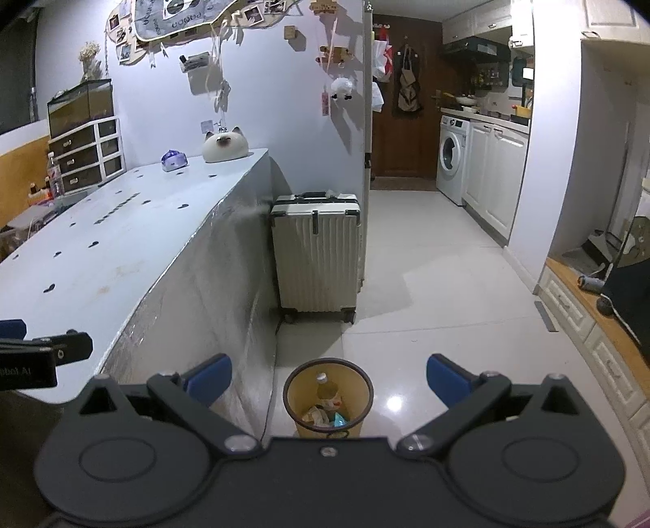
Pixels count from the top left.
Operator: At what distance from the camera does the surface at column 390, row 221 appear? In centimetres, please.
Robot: 235.0 centimetres or so.
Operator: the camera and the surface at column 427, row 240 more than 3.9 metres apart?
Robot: No.
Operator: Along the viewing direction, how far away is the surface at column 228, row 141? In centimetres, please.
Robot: Close to 96.1 centimetres.
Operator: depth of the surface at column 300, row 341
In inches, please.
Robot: The depth is 51.1 inches.
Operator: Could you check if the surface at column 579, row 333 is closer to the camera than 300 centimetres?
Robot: Yes.
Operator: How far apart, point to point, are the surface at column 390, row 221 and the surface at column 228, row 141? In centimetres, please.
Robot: About 162.3 centimetres, straight-line.
